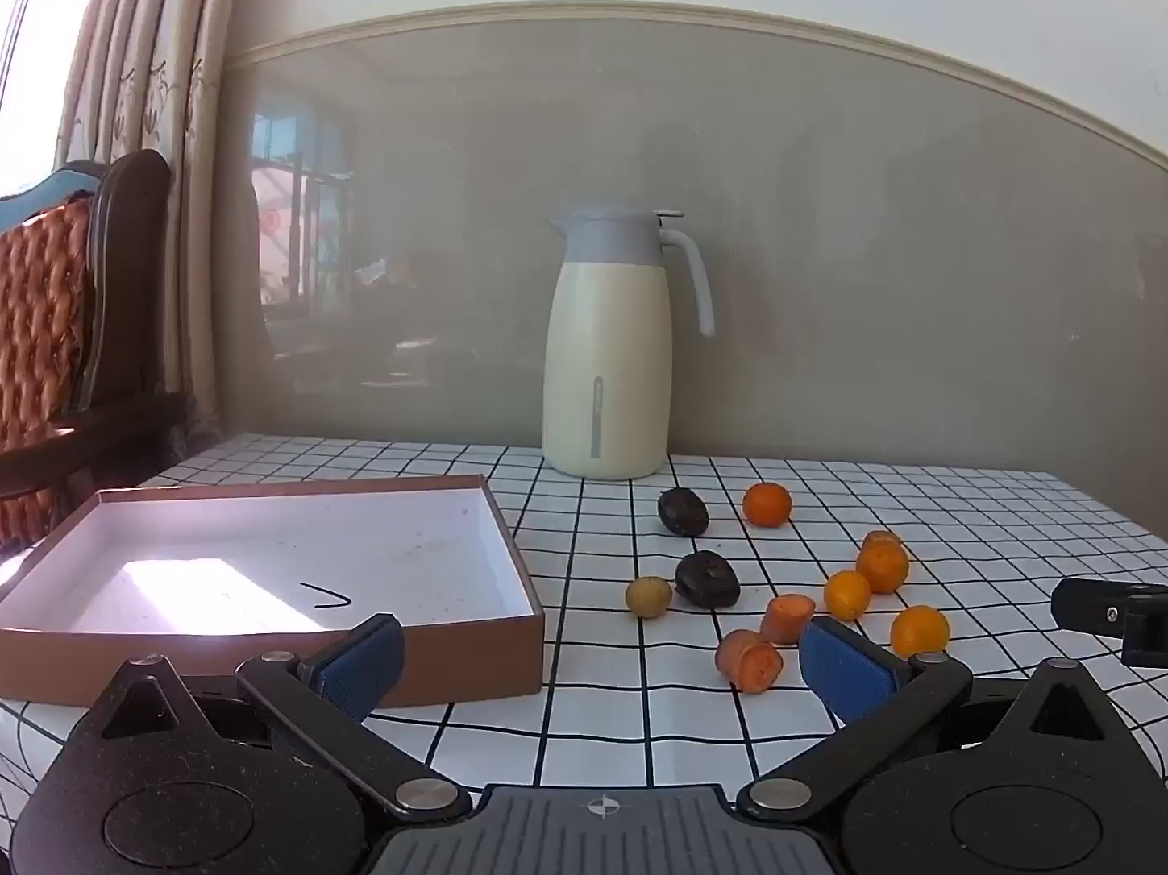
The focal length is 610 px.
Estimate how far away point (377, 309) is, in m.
0.694
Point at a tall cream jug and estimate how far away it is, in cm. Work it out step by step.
Pixel: (606, 389)
Edge pixels: (621, 478), (637, 211)
Size in the image = sqrt((637 - 621)^2 + (478 - 211)^2) = 267 px
Real size: about 26.3 cm
Depth = focal length * real size / size in the image = 610 * 26.3 / 267 = 60.1 cm
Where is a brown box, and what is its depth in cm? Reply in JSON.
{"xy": [208, 578], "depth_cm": 34.5}
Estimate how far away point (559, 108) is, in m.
0.620
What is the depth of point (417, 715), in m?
0.259
